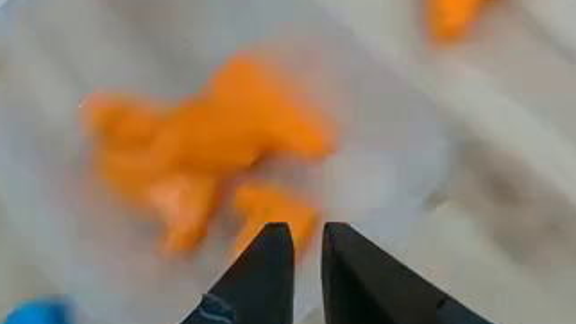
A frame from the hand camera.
Could you figure out which of the surface at (129, 2) and the surface at (95, 160) is farther away? Reply in plain English.
I think the surface at (129, 2).
Depth of the surface at (526, 70) from the viewer? Reply in plain English.
Around 16.8 inches.
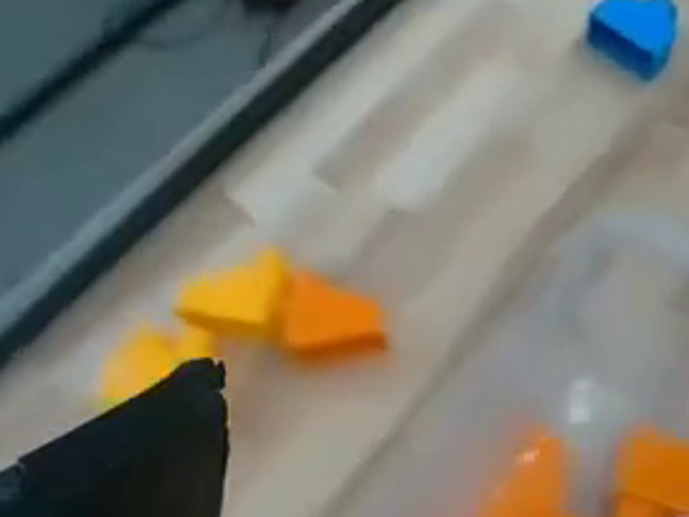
Could you figure out which of the surface at (72, 84) and the surface at (120, 378) is farther away? Reply in plain English.
I think the surface at (72, 84).
Depth of the surface at (381, 3) from the viewer? Reply in plain English.
Around 26.7 inches.
